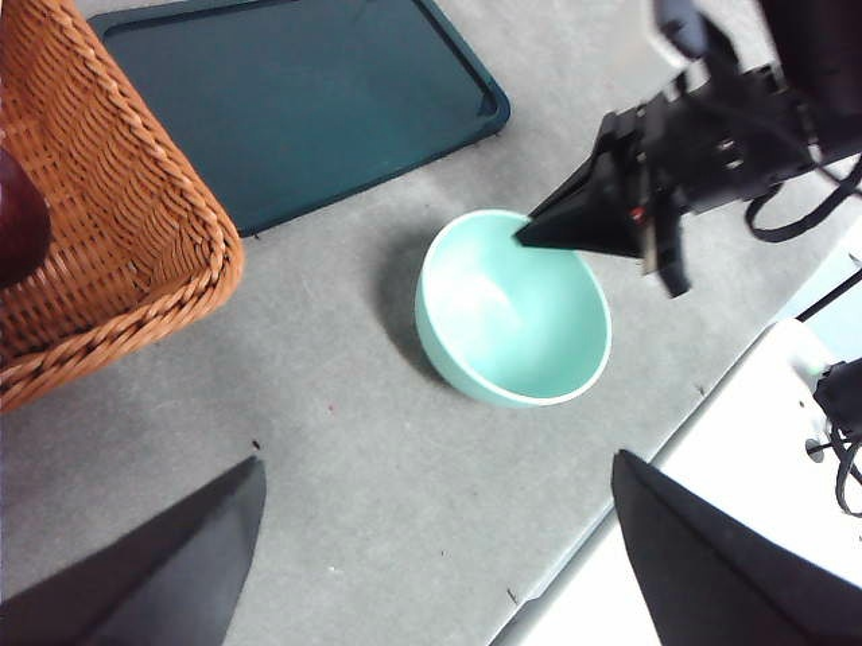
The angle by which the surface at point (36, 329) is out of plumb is 88°.
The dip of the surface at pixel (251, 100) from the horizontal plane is 1°.
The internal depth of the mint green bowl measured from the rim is 5.6 centimetres.
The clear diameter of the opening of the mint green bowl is 11.3 centimetres.
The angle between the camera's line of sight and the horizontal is 56°.
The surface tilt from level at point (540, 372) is 55°.
